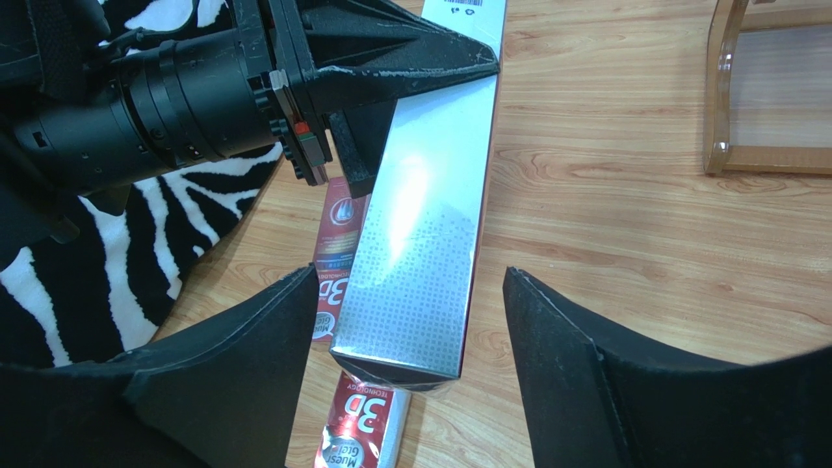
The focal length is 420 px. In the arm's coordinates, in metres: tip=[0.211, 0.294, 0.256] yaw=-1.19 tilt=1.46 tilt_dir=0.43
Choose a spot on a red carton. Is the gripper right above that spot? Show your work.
Red carton: pixel (419, 244)
Spot straight below the gripper: (409, 280)
Offset right in the image ≈ 0.006 m
Offset up in the image ≈ 0.010 m
Image right, in the arm's axes = (cos(yaw), sin(yaw)) = (cos(-1.19), sin(-1.19)) = (0.372, -0.928)
Image up, in the arm's axes = (-sin(yaw), cos(yaw)) = (0.928, 0.372)
Move = offset right × image right + offset up × image up = 0.006 × (0.372, -0.928) + 0.010 × (0.928, 0.372) = (0.012, -0.002) m
New position = tip + move = (0.211, 0.294) + (0.012, -0.002) = (0.223, 0.292) m
Distance to move = √(0.012² + (-0.002)²) = 0.012 m
Lined up (within 0.02 m)? 0.012 < 0.02, so yes
